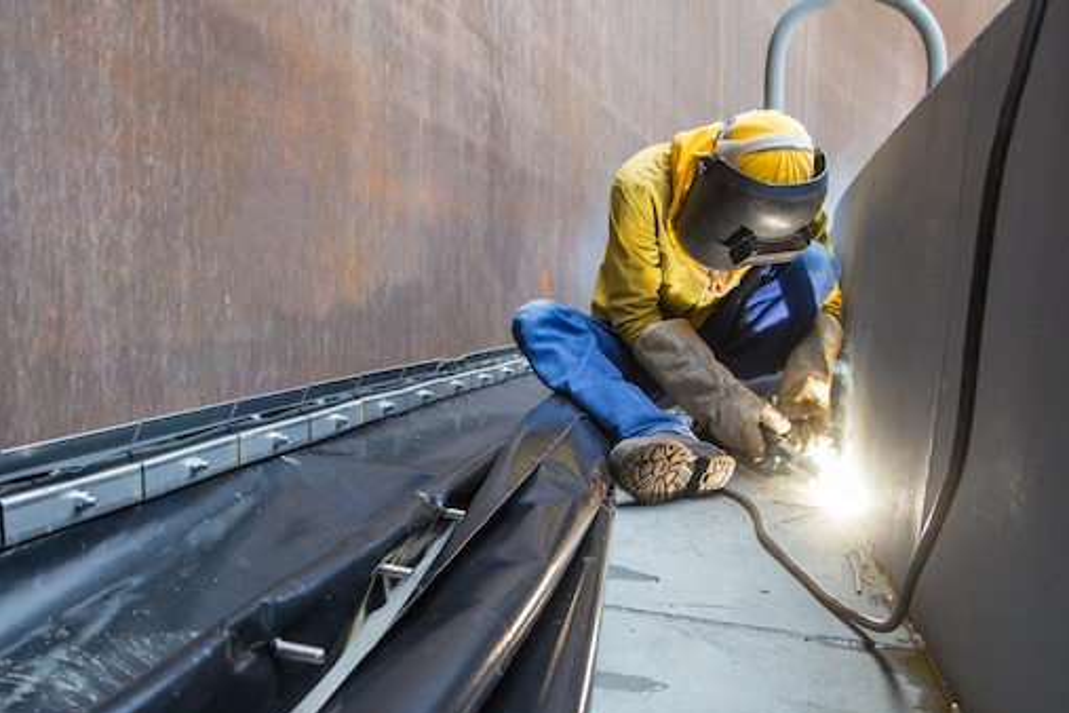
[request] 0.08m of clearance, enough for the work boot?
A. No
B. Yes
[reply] A.
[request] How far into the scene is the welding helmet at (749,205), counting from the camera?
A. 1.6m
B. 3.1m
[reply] A.
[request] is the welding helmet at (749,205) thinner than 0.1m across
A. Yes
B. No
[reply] B.
